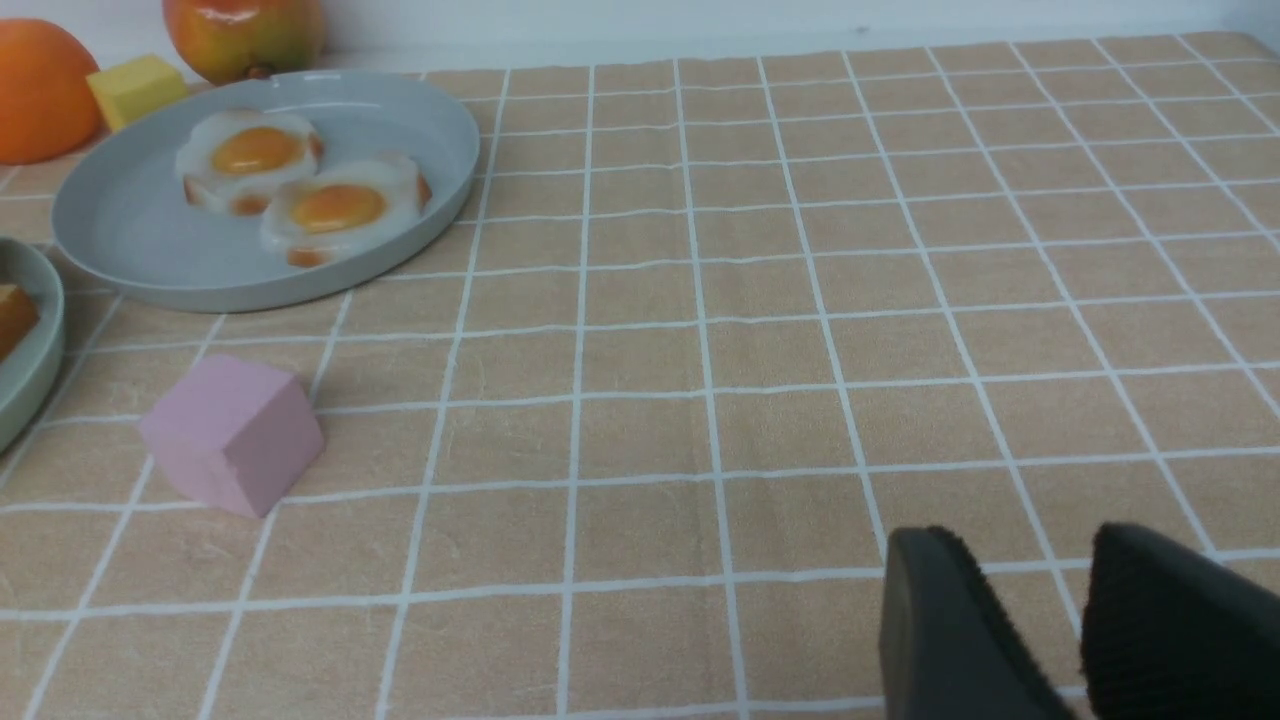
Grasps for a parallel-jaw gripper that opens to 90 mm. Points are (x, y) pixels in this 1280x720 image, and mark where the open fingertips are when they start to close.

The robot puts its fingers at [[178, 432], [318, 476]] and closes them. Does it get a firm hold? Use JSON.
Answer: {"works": true}

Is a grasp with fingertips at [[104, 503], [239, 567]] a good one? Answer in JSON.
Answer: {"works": false, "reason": "misses"}

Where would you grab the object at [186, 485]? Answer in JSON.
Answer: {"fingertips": [[133, 533], [324, 381]]}

